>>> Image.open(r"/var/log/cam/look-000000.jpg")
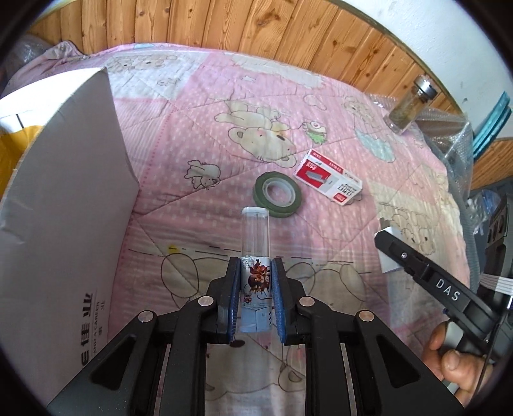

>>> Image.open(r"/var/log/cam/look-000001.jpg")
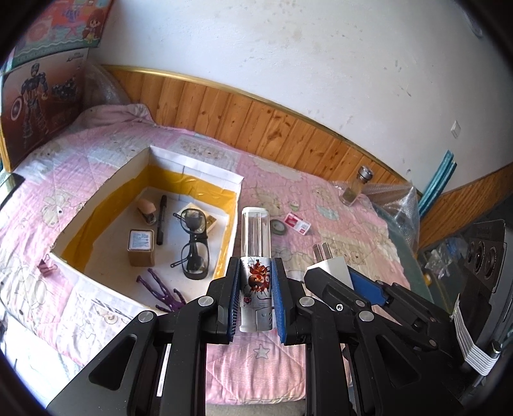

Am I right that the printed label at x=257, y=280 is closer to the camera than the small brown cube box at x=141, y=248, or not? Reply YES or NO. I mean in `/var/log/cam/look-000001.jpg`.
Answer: YES
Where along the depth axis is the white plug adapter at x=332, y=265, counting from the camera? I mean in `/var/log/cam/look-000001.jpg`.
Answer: About 0.137 m
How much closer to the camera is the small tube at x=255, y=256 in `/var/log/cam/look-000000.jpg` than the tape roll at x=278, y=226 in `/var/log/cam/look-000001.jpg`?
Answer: 0.391 m
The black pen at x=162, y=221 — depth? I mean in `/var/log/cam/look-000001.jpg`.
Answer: About 0.378 m
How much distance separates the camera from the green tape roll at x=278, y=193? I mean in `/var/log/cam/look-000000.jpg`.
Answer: About 0.191 m
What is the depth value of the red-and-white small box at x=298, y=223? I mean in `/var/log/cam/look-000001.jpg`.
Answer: About 0.527 m
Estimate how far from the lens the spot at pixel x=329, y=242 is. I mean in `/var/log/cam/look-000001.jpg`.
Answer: About 0.558 m
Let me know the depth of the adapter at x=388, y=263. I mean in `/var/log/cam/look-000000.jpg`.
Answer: About 0.156 m
